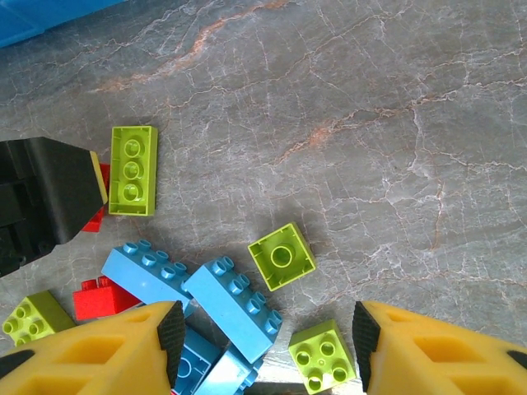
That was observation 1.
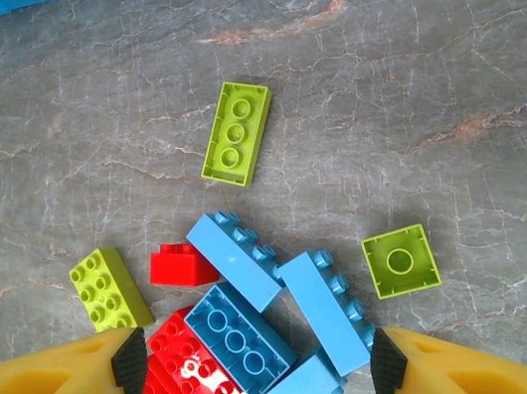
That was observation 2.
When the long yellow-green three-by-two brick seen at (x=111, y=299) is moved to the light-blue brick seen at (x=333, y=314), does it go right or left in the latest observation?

right

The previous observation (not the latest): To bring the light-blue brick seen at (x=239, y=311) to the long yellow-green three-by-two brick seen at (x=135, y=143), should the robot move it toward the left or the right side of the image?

left

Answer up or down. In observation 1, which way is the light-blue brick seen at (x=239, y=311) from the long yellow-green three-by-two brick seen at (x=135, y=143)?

down

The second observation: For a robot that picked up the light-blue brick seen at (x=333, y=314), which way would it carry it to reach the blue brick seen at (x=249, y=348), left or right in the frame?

left

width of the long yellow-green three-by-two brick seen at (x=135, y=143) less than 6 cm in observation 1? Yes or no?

yes

